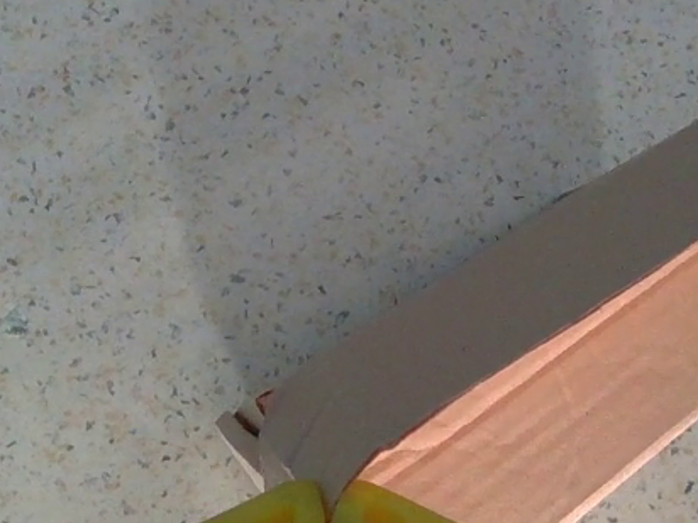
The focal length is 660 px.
Is pixel <493, 486> farther from the camera than pixel <21, 132>?
no
What's the distance to pixel <161, 212> from the camera position? Reply in plain English.
222 millimetres from the camera.
From the camera, how far is pixel <49, 403>? Reply in plain English.
206 millimetres.
In this picture, how far from the camera is pixel <14, 374>? Reply in plain English.
205 millimetres.
